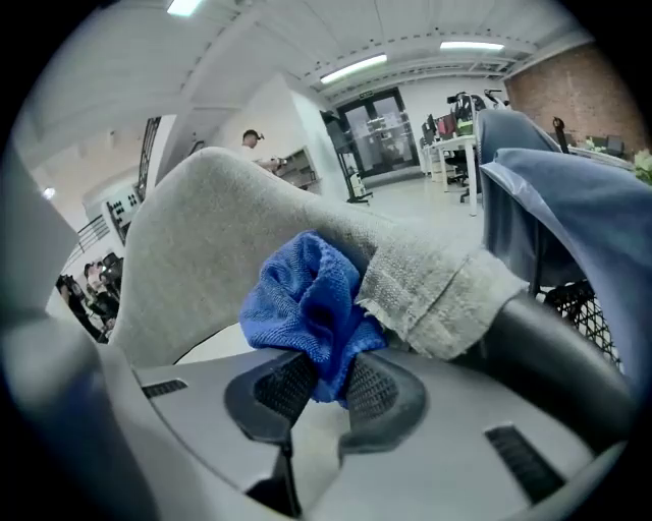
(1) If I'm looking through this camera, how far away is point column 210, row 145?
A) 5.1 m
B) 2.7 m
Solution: B
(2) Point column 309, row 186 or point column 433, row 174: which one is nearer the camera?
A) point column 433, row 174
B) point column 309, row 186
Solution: B
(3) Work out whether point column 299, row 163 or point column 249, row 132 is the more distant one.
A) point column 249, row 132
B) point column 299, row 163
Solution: B
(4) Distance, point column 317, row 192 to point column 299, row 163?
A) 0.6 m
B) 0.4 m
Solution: A
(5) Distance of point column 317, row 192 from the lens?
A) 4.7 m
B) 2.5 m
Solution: B
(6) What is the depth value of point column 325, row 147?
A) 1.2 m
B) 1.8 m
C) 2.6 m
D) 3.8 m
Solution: C
